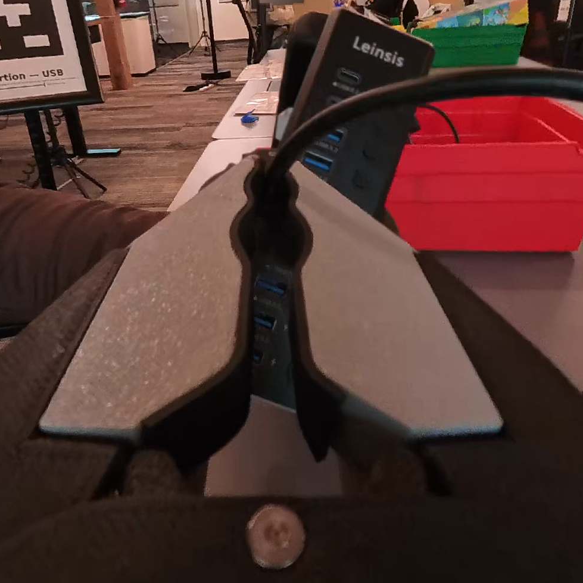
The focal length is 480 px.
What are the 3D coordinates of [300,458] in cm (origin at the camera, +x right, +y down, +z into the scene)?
(0.4, 8.1, 27.0)

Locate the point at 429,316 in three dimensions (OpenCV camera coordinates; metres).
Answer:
(0.023, 0.003, 0.085)

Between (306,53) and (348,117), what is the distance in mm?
146

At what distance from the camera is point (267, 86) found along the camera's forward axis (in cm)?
113.3

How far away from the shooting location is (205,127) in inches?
140.18

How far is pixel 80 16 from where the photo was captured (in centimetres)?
75.3

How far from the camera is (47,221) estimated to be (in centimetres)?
37.0

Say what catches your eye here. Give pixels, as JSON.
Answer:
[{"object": "cable", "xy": [568, 83]}]

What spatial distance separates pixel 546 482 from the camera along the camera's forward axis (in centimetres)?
6.5

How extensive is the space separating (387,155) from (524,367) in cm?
13.6

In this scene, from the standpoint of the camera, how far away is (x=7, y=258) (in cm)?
36.8

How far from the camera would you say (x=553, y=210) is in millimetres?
390

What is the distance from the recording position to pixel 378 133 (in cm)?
19.2
